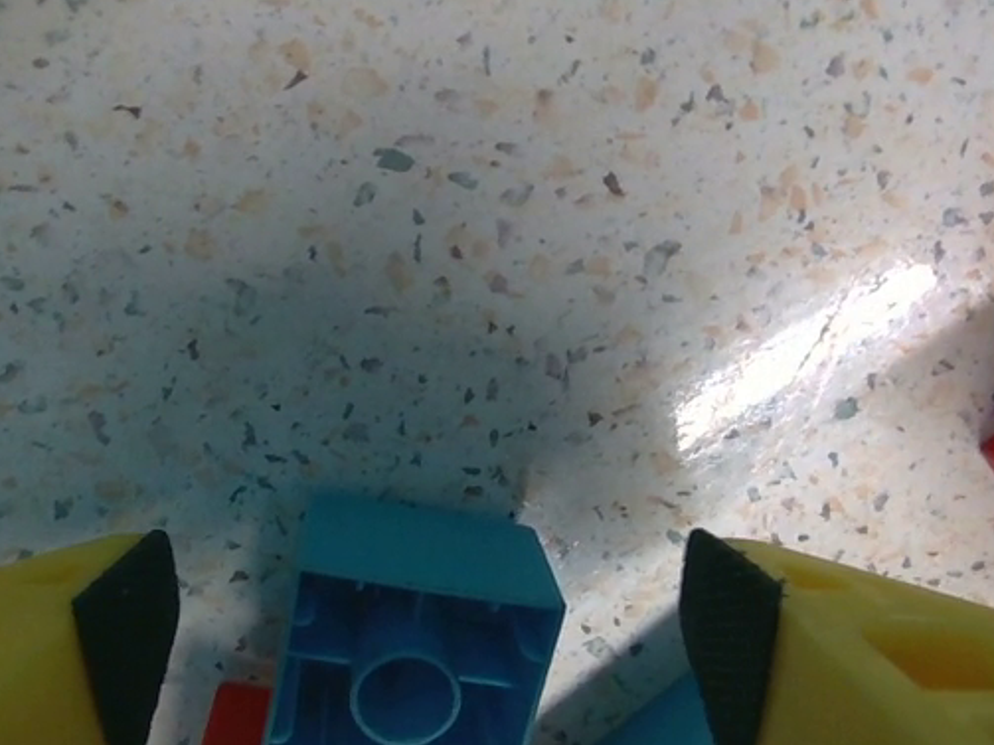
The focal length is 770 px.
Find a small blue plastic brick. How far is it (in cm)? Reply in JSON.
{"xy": [429, 609], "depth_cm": 9.5}
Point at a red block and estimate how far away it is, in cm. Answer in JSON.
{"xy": [242, 704], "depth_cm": 11.1}
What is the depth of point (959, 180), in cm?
10.5
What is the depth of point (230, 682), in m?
0.11
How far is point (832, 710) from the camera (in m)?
0.06
